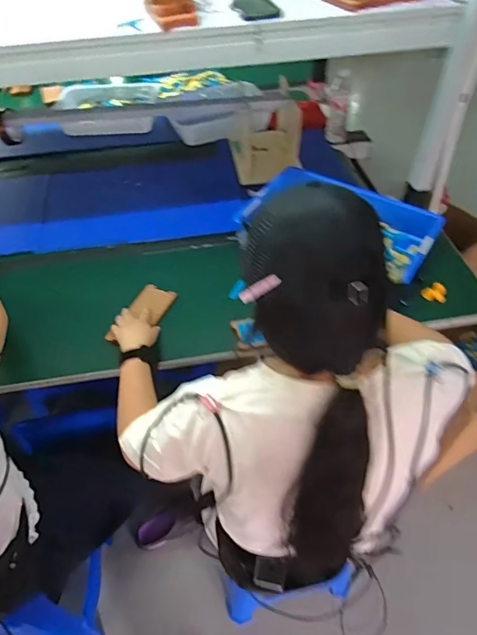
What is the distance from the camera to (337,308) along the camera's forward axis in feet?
1.61

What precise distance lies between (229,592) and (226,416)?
38.40 inches

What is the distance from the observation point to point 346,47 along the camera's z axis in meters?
0.97

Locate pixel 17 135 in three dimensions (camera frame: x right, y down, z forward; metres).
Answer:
(-0.664, -0.547, 1.326)

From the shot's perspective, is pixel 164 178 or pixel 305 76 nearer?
pixel 164 178

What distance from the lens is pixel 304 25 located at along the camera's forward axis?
0.88m

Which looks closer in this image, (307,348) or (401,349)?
(307,348)

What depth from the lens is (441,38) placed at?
3.077 ft

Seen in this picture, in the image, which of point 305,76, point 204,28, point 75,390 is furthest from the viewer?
point 305,76

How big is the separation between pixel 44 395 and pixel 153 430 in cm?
115.8

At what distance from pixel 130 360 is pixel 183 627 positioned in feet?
3.05

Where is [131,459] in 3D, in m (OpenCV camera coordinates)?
(-0.174, 0.231, 0.718)

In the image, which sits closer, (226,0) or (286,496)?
(286,496)

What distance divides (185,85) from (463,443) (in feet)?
5.89

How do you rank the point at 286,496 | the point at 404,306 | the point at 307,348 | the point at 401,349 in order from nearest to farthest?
1. the point at 307,348
2. the point at 286,496
3. the point at 401,349
4. the point at 404,306

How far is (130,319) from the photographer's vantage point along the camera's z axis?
0.95 metres

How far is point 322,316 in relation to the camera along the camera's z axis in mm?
494

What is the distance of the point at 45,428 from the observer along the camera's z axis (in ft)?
5.37

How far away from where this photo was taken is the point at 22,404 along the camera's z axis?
1.64 m

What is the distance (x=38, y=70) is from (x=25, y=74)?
2.7 cm

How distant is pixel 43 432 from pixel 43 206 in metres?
0.82

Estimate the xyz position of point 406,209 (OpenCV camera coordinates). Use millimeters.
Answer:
(442, -283, 1160)

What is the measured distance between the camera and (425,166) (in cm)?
114.1
